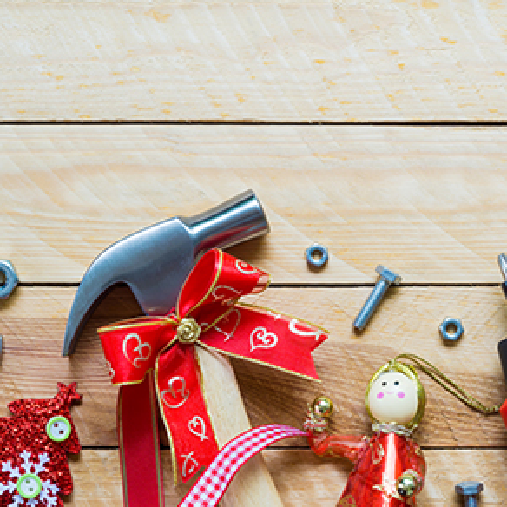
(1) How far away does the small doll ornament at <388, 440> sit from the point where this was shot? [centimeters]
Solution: 51.4 centimeters.
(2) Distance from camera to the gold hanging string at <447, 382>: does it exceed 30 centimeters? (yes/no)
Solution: Yes.
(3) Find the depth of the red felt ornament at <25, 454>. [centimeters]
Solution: 53.2 centimeters.
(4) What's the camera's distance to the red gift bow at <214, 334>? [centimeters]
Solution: 52.3 centimeters.
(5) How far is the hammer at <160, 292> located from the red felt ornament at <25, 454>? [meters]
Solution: 0.113 meters.
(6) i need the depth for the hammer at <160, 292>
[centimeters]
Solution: 53.0 centimeters.
